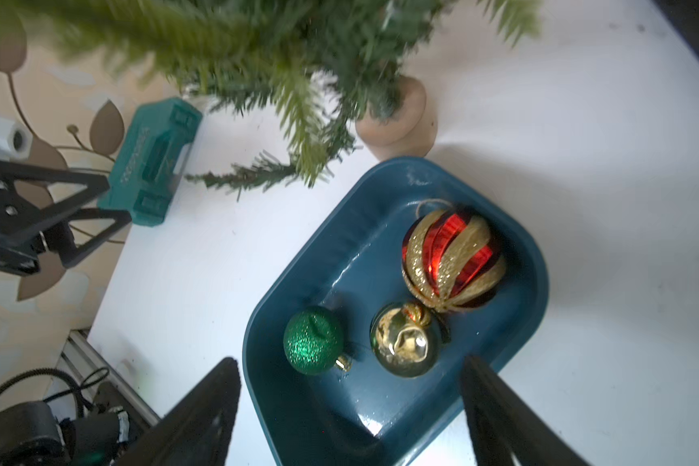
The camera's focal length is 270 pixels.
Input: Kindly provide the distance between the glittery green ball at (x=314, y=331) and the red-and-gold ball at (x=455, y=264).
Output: 14.2 centimeters
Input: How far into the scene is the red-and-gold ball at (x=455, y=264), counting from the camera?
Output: 18.6 centimeters
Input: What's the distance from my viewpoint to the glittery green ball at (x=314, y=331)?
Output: 25.4 centimeters
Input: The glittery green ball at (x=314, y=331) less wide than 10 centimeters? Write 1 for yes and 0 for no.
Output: 1
